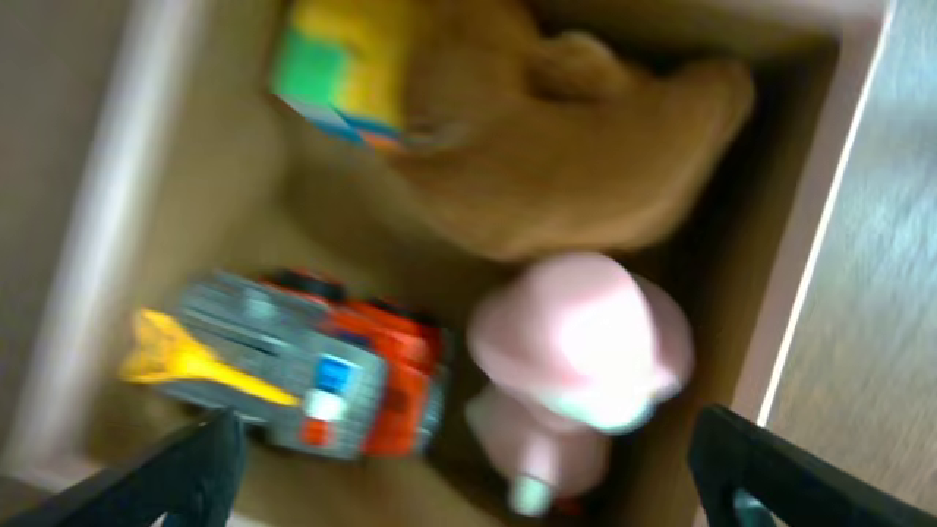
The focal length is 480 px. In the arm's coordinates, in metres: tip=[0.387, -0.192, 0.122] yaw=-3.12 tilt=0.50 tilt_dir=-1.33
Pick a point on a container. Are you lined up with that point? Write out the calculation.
Container: pixel (226, 189)
Spot straight below the gripper: (492, 364)
Gap right in the picture ≈ -0.106 m
Gap up in the picture ≈ 0.065 m
Picture right, in the arm's axes = (cos(yaw), sin(yaw)) = (cos(-3.12), sin(-3.12)) = (-1.000, -0.022)
Picture up, in the arm's axes = (-sin(yaw), cos(yaw)) = (0.022, -1.000)
Move = gap right * picture right + gap up * picture up = -0.106 * (-1.000, -0.022) + 0.065 * (0.022, -1.000) = (0.107, -0.063) m
Target = tip + move = (0.387, -0.192) + (0.107, -0.063) = (0.494, -0.255) m
Distance to move = sqrt(0.107^2 + (-0.063)^2) = 0.124 m
Lined up (within 0.02 m)? 0.124 >= 0.02, so no
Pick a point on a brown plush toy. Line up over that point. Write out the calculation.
Brown plush toy: pixel (561, 158)
Spot straight below the gripper: (492, 364)
Gap right in the picture ≈ 0.023 m
Gap up in the picture ≈ 0.070 m
Picture right, in the arm's axes = (cos(yaw), sin(yaw)) = (cos(-3.12), sin(-3.12)) = (-1.000, -0.022)
Picture up, in the arm's axes = (-sin(yaw), cos(yaw)) = (0.022, -1.000)
Move = gap right * picture right + gap up * picture up = 0.023 * (-1.000, -0.022) + 0.070 * (0.022, -1.000) = (-0.021, -0.071) m
Target = tip + move = (0.387, -0.192) + (-0.021, -0.071) = (0.366, -0.263) m
Distance to move = sqrt((-0.021)^2 + (-0.071)^2) = 0.074 m
Lined up to begin with (within 0.02 m)? 0.074 >= 0.02, so no
